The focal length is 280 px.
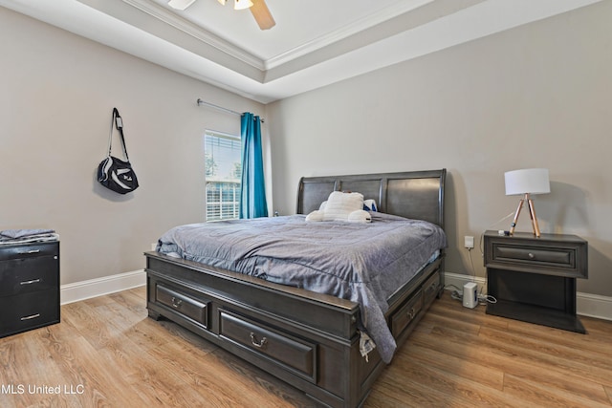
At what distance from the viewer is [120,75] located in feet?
10.3

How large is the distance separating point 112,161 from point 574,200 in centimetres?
446

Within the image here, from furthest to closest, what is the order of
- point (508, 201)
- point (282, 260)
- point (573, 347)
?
point (508, 201)
point (573, 347)
point (282, 260)

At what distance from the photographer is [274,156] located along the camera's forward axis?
4.80 meters

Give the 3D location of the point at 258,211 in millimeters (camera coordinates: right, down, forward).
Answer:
(-751, 121, 4480)

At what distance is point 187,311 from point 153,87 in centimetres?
276

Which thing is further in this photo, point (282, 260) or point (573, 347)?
point (573, 347)

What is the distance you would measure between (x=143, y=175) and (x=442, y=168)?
345 cm

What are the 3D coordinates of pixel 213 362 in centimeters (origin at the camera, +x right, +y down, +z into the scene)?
(-58, 99, 177)

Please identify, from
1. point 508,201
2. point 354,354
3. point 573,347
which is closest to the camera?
point 354,354

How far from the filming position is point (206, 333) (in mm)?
1909

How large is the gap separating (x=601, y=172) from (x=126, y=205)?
4.61 metres

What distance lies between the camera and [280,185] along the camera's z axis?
476 cm

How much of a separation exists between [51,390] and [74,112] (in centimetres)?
250

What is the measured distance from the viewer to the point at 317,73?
371cm

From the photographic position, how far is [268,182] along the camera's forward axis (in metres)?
4.91

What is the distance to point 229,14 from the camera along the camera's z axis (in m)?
2.89

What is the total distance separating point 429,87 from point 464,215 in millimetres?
1496

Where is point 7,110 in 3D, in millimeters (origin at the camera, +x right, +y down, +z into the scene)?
(-2603, -816, 2459)

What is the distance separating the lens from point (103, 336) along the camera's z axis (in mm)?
2086

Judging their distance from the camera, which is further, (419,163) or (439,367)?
(419,163)

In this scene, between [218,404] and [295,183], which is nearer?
[218,404]

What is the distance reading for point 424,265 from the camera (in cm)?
223
